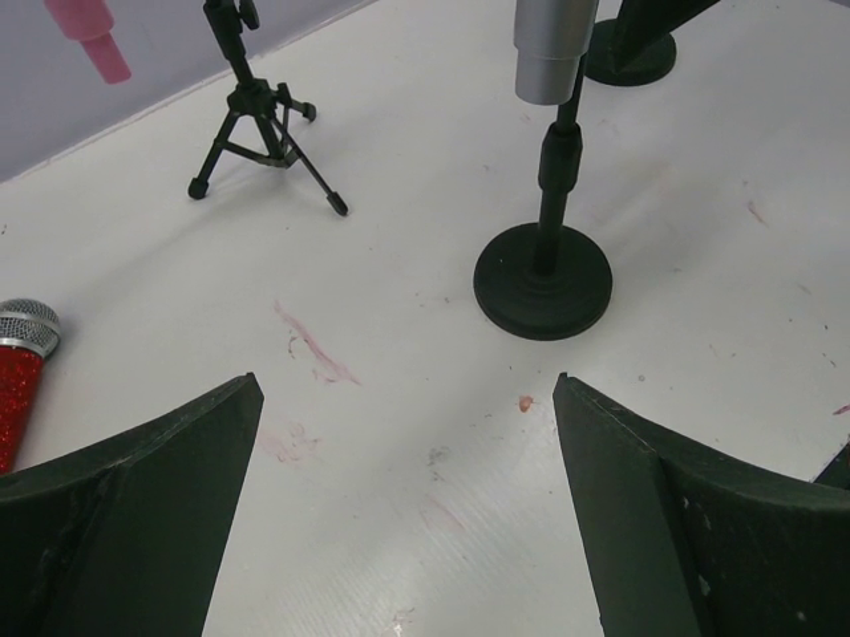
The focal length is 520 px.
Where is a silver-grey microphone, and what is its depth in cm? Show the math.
Location: (553, 29)
Endpoints: (518, 52), (585, 52)
Span in pixels = 585 - 518 = 67 px
Actual span ≈ 2.6 cm
Depth = focal length × actual span / span in pixels = 520 × 2.6 / 67 = 20.2 cm
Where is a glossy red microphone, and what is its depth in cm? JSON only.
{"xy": [28, 321], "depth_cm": 40.0}
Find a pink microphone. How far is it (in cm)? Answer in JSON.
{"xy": [81, 25], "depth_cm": 32.2}
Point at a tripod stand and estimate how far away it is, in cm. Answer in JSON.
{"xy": [253, 100], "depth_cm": 44.3}
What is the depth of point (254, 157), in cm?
49.9
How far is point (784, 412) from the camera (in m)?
0.35
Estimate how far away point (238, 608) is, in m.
0.32
